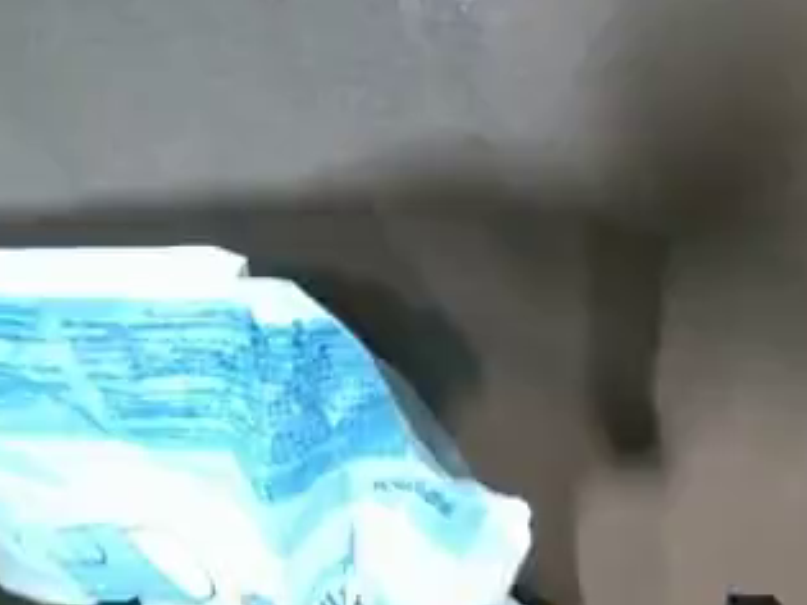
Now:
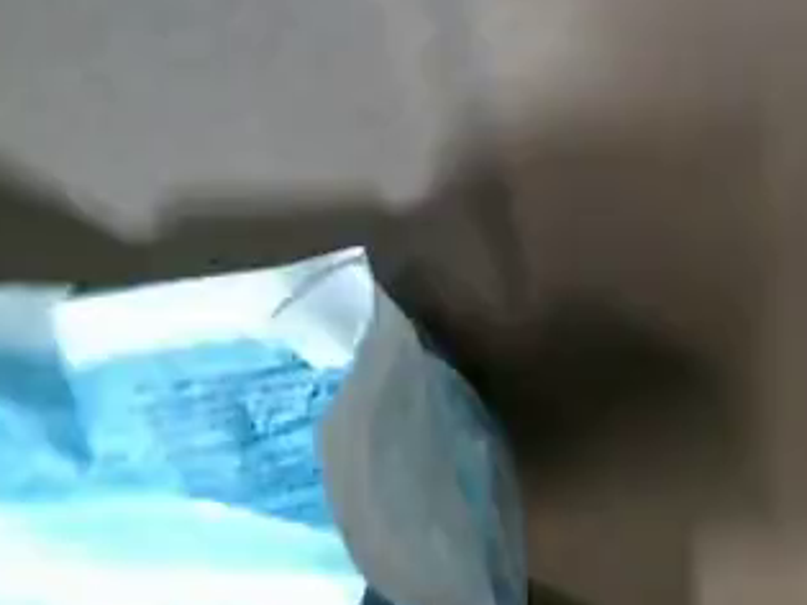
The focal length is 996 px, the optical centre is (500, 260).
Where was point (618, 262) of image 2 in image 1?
[561, 219]
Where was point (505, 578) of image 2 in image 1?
moved
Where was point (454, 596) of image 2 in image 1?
moved
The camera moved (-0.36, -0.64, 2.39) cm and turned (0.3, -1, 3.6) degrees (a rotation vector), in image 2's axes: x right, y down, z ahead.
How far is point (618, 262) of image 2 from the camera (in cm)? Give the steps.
Match in image 1: (561, 219)
Lens distortion: small
Without the rotation = (561, 219) rotated by (-0.3, 1, -3.6) degrees = (576, 220)
Parallax in x = 576 - 618 = -42 px
Pixels from centre = 576 - 500 = 76 px
Depth = (focal length × move right - pixels from centre × move ahead) / parallax = (996 × (-0.36) - 76 × 2.39) / (-42) = (-358.56 - 181.64) / (-42) = -540.2 / (-42) = 12.9 cm
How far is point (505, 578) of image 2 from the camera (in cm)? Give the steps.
Match in image 1: it moved, so can't triangulate
Estimated depth ≈ 13.7 cm
